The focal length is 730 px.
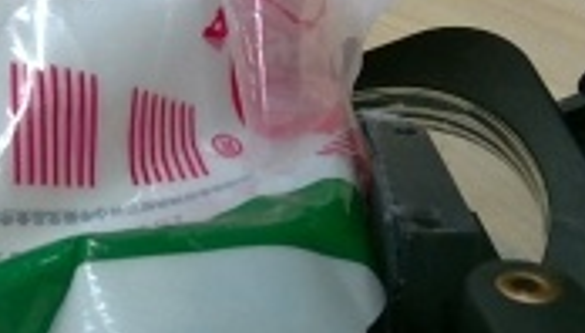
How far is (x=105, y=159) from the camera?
76mm

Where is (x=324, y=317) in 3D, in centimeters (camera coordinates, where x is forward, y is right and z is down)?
(7.3, 0.3, 1.5)

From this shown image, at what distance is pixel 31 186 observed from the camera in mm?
74

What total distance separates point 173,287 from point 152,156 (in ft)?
0.050

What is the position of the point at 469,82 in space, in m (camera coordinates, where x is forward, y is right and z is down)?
(0.136, 0.033, -0.016)

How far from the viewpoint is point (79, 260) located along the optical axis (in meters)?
0.072

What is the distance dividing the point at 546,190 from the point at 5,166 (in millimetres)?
83

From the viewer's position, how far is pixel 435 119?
0.469 ft

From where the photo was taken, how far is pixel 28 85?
2.92 inches

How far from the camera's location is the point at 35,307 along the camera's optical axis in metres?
0.072

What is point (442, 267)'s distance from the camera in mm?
77

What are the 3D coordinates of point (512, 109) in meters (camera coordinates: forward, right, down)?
(0.130, 0.039, -0.010)

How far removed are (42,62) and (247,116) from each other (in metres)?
0.023

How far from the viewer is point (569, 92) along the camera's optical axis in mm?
226

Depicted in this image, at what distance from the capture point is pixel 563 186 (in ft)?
0.389

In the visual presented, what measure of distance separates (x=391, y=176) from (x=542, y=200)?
43 millimetres

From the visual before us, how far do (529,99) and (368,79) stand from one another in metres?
0.031
